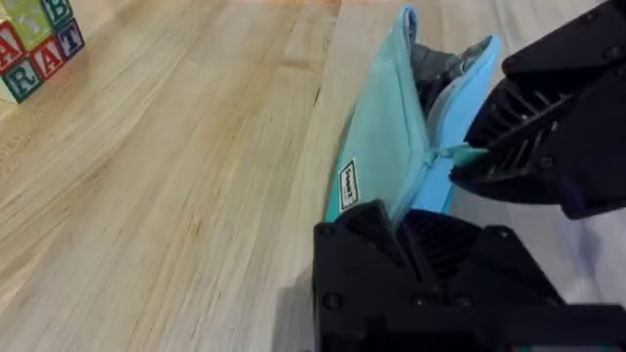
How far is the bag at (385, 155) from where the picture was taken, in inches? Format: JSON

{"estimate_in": 8.0}

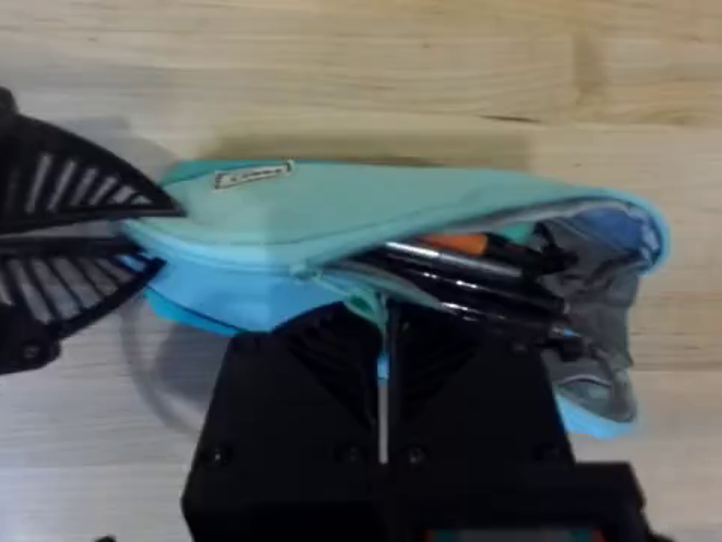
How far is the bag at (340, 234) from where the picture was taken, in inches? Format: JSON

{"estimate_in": 7.8}

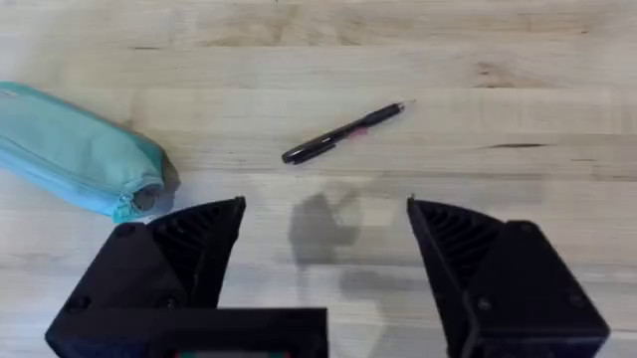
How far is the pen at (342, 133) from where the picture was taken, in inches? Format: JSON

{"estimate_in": 14.5}

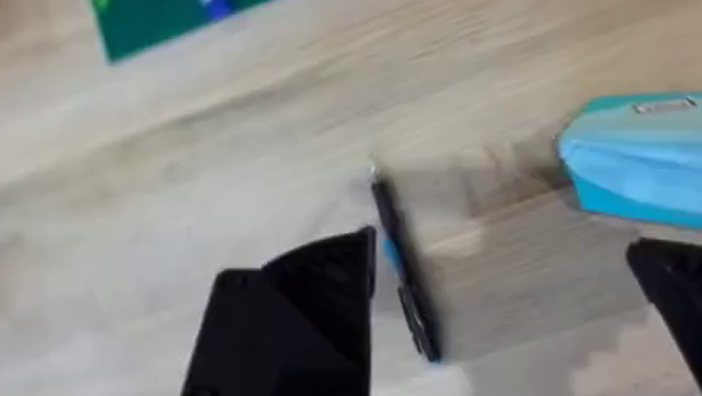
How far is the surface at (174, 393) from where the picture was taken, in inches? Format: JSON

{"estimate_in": 16.9}

